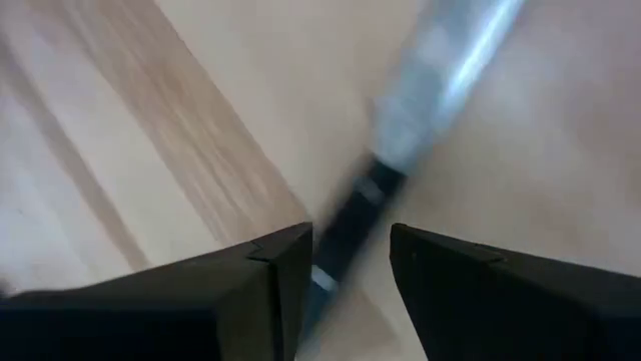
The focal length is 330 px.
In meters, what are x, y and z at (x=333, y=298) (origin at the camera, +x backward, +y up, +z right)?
(-0.135, -0.048, 0.006)

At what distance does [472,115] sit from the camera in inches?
4.25

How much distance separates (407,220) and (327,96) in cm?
5.5

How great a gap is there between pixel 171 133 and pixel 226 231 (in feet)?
0.173

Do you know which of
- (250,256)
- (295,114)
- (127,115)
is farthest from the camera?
(127,115)

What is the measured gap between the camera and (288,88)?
12.9 cm

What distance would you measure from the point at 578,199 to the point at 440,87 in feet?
0.183

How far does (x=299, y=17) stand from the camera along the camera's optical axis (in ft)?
0.405

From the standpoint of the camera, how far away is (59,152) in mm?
181

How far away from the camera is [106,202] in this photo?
0.567 ft

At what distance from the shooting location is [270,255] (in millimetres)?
66

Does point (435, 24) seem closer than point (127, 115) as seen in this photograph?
Yes

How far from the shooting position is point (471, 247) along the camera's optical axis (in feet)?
0.239

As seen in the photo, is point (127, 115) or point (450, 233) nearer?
point (450, 233)

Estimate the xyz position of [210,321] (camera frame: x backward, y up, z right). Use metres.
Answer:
(-0.035, -0.015, -0.012)

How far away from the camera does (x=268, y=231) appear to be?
14.0 centimetres

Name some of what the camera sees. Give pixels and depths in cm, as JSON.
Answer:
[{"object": "black-handled steel knife", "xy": [402, 150], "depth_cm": 11.7}]
